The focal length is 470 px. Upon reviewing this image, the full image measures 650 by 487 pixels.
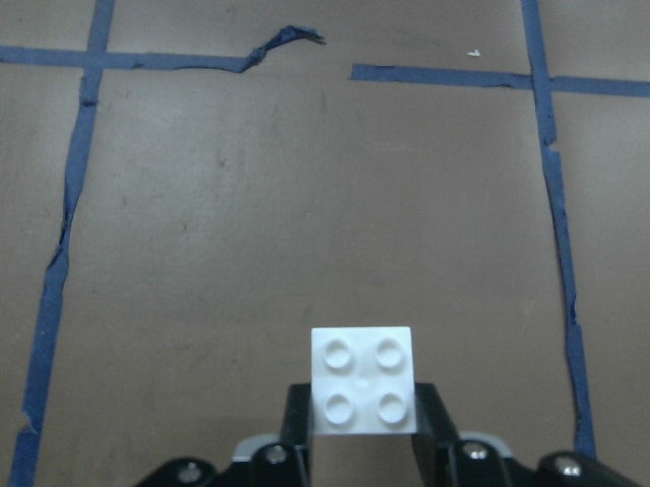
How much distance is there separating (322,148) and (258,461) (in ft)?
0.542

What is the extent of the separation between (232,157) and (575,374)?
194mm

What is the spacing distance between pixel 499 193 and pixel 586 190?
0.155 ft

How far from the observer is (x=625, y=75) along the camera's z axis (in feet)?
0.875

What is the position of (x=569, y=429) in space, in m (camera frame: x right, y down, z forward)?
(0.110, 0.083, 0.212)

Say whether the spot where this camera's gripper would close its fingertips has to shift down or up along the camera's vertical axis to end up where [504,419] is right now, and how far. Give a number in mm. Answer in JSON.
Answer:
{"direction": "down", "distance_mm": 21}

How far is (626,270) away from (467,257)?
8.1 centimetres

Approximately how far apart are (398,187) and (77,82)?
173 millimetres

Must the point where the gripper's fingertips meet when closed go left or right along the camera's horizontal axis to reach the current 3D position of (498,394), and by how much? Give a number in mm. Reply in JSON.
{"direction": "right", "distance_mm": 66}

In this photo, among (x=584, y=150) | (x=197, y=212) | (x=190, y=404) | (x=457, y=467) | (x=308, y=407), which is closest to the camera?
(x=457, y=467)

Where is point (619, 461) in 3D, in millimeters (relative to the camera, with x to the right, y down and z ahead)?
(131, 97, 210)

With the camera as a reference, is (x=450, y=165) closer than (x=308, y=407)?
No

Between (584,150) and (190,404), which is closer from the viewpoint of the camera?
(190,404)

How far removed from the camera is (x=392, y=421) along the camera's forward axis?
140 mm

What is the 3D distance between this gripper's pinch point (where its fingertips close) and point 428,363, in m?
0.065

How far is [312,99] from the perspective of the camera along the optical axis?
0.249 metres

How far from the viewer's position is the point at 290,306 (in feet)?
0.716

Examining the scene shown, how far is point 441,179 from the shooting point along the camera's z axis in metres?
0.241

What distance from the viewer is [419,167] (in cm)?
24.2

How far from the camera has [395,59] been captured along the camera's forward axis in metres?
0.259

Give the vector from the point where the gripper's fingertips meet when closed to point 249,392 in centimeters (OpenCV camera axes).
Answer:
(-4.6, 0.7, 4.6)

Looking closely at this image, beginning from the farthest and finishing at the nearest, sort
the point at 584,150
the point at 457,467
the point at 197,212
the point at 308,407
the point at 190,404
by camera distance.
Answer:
1. the point at 584,150
2. the point at 197,212
3. the point at 190,404
4. the point at 308,407
5. the point at 457,467

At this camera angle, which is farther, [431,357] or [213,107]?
[213,107]

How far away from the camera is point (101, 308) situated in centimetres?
21.2

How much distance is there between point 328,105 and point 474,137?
0.079m

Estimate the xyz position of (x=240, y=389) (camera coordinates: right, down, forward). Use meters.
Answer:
(-0.038, 0.063, 0.207)

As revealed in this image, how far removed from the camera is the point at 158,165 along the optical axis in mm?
232
